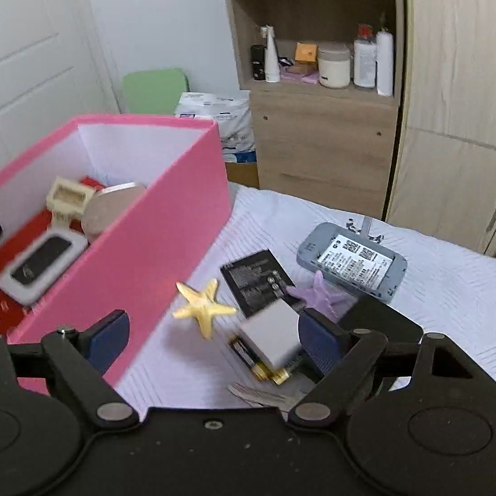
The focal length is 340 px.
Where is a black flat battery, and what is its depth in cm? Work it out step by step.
Location: (256, 281)
Endpoints: (231, 293), (286, 273)
Span in the image = sqrt((286 - 231)^2 + (293 - 273)^2) = 59 px
Physical span ≈ 4.7 cm
Depth = focal length * physical span / span in the image = 340 * 4.7 / 59 = 27.1 cm
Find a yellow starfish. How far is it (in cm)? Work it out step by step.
Location: (205, 308)
Endpoints: (179, 282), (215, 319)
Span in the image = sqrt((215 - 179)^2 + (319 - 282)^2) = 52 px
Physical span ≈ 4.2 cm
Depth = focal length * physical span / span in the image = 340 * 4.2 / 52 = 27.5 cm
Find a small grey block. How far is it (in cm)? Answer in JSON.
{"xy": [272, 340], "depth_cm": 21.3}
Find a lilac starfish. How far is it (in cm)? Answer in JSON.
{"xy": [324, 295], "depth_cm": 24.3}
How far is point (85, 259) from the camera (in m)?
0.171
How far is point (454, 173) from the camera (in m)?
0.741
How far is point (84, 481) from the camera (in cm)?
3.8
